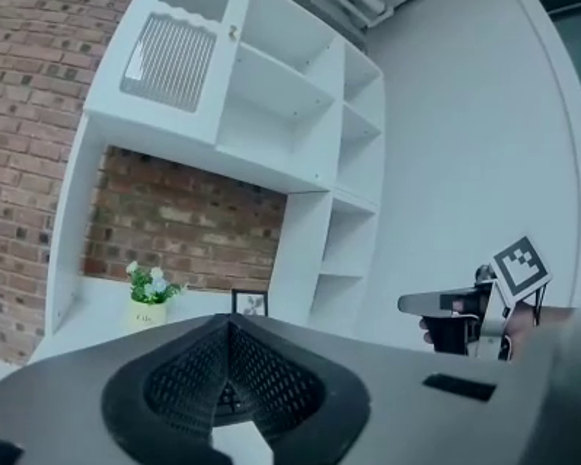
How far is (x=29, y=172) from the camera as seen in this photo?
362 millimetres

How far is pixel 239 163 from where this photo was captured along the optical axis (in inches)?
22.23

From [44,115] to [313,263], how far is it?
1043 millimetres

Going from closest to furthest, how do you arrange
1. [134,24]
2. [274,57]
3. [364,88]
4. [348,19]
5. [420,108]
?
[134,24], [274,57], [364,88], [420,108], [348,19]

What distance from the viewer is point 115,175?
55.1 cm

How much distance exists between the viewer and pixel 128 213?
23.50 inches

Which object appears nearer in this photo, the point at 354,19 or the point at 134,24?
the point at 134,24

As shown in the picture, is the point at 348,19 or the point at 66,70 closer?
the point at 66,70

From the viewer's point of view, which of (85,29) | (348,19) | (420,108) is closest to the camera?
(85,29)

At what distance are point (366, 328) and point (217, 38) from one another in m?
1.43

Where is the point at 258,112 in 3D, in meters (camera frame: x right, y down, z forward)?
(-0.106, -0.466, 0.779)

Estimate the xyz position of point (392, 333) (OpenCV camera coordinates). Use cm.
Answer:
(53.3, 50.9, 110.8)

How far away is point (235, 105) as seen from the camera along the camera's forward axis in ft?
2.34

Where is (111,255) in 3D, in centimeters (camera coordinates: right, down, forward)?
(-58.6, 9.8, 57.6)

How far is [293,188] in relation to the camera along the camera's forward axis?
78.8cm

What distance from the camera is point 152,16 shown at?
304 millimetres

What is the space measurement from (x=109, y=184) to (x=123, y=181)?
0.152 feet

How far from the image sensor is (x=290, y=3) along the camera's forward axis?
1.823 ft

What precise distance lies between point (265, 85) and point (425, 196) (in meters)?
0.92

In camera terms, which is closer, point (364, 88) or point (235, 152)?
point (235, 152)

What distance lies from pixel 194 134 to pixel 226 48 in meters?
0.26

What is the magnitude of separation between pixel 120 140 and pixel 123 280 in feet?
1.57

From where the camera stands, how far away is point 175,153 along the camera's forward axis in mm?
531
